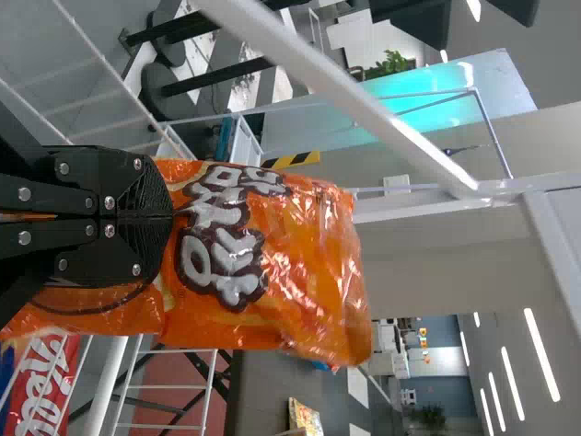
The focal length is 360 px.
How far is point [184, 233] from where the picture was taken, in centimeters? 14.6 centimeters
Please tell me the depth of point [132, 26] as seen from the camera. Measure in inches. 73.8 inches
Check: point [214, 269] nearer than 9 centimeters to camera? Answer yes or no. no
